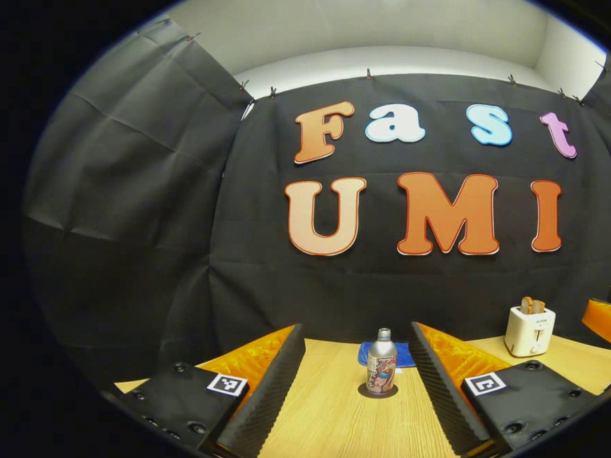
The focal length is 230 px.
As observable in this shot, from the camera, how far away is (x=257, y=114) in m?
1.100

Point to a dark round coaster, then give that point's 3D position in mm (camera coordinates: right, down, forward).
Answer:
(365,391), at (100, 389, 339)

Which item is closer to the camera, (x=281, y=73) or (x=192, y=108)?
(x=192, y=108)

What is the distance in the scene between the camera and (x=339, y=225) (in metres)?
0.721

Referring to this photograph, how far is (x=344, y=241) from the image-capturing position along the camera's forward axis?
2.295 ft

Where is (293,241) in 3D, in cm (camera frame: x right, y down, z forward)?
(-4.2, 4.9, 77.7)

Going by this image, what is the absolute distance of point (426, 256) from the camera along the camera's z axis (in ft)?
1.948

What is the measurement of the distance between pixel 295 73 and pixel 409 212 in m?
1.341

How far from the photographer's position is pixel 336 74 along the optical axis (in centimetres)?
105.1

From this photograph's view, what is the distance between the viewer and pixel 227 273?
0.787m

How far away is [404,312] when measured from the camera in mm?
600

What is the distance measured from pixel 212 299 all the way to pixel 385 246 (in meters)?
0.666

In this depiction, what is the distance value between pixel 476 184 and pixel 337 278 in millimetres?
579

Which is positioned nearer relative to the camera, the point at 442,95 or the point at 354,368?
the point at 354,368

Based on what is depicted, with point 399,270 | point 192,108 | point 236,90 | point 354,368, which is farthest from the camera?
point 236,90

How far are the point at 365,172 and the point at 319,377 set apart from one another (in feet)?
2.399

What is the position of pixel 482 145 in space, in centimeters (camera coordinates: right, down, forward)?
(61.9, -35.7, 56.9)

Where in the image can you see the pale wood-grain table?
(334, 436)

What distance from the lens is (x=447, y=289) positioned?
0.560 m
